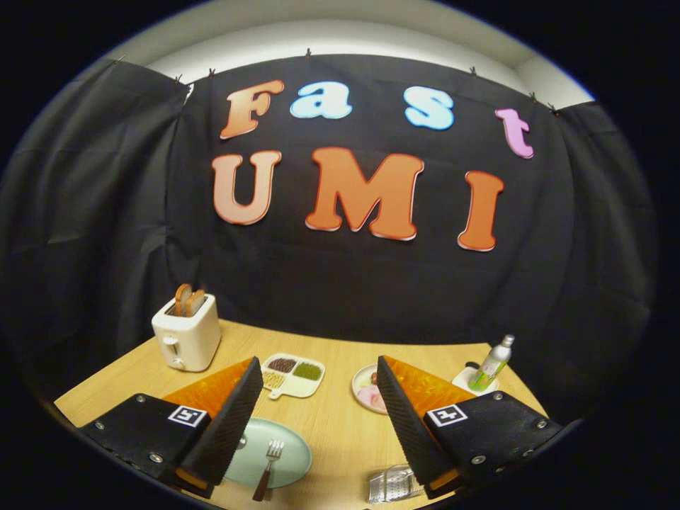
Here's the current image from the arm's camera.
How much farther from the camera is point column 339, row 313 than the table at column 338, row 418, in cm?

42.6 cm

